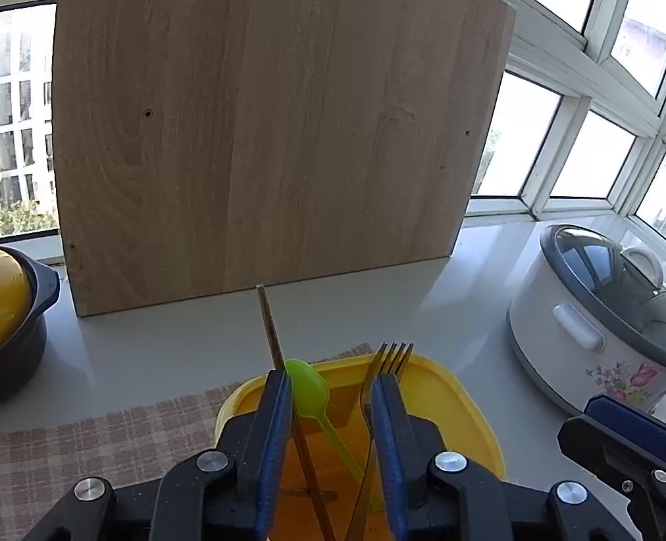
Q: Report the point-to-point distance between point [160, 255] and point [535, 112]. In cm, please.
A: Approx. 80.8 cm.
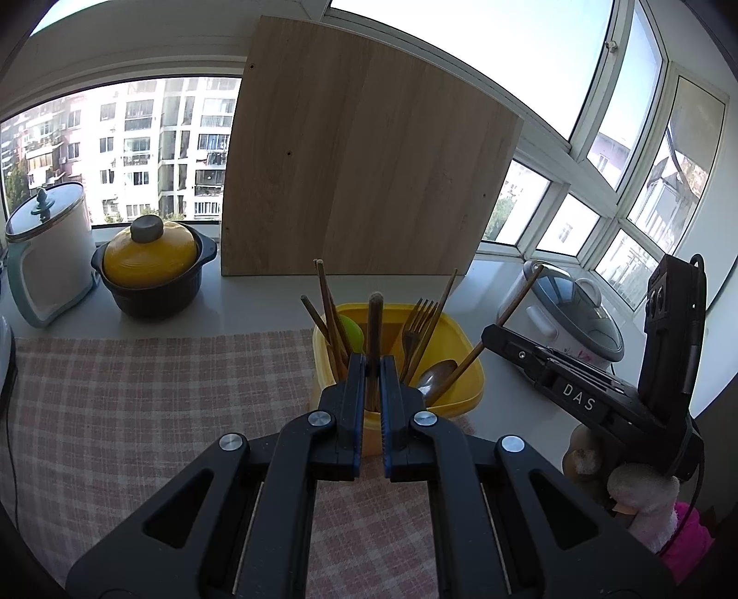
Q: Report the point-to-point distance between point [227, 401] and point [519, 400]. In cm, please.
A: Approx. 44.1 cm.
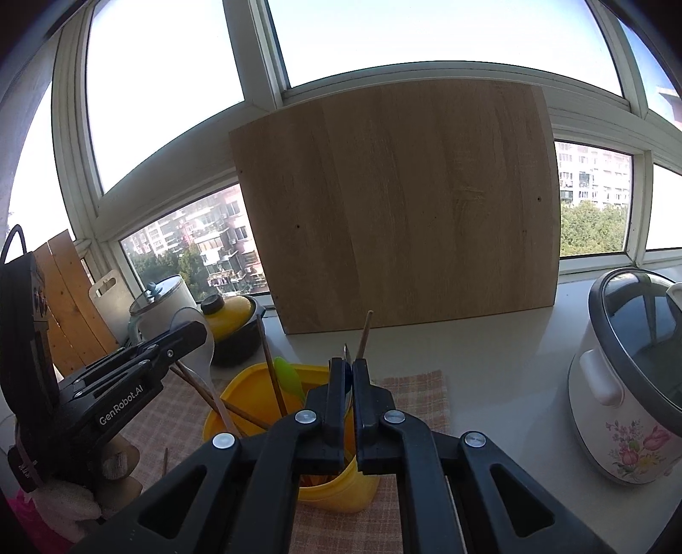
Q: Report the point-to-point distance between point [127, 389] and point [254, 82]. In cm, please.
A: Approx. 49.6 cm.
